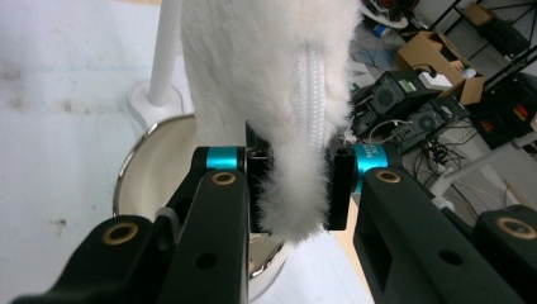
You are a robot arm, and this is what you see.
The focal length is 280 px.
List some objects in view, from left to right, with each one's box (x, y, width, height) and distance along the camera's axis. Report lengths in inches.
white stand: [129, 0, 55, 129]; 11.7 in
white stand: [360, 4, 48, 25]; 90.9 in
cardboard box: [395, 32, 90, 73]; 82.1 in
white stand: [429, 132, 108, 64]; 59.0 in
cardboard box: [464, 3, 31, 24]; 92.8 in

